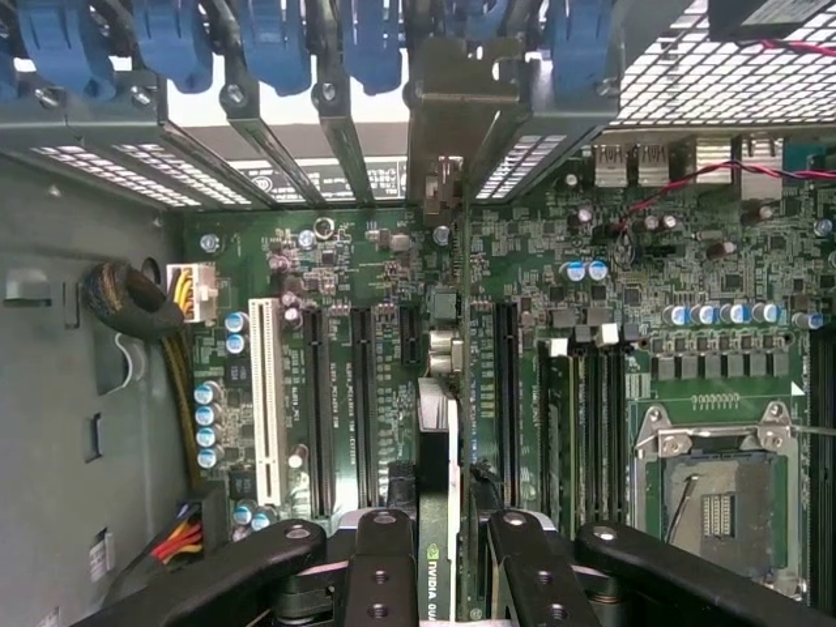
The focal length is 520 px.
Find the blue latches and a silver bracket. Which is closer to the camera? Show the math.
Blue latches: at (274, 39), depth ~ 9.8 cm
Silver bracket: at (451, 119), depth ~ 12.2 cm
Compare the depths: 9.8 < 12.2
Closer: blue latches
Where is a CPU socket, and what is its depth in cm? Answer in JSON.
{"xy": [711, 497], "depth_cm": 23.0}
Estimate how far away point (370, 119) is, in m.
0.12
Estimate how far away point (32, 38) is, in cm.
9.7
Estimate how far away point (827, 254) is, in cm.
22.9
